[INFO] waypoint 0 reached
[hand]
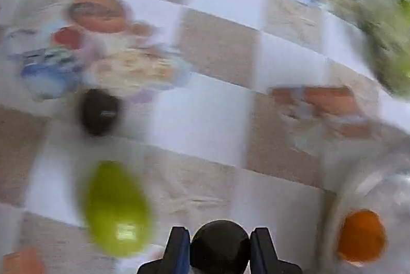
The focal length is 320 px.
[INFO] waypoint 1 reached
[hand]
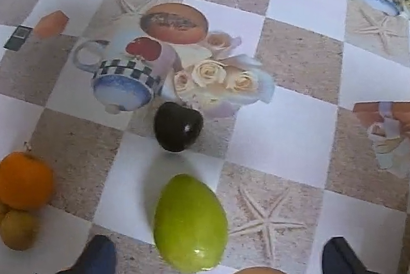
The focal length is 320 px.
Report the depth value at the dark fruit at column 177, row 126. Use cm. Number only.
17.9
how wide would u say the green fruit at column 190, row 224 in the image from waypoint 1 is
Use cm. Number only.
3.8
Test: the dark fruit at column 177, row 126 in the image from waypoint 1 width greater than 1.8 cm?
Yes.
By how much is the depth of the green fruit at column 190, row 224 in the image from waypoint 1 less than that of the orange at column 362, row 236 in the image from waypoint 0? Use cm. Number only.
4.2
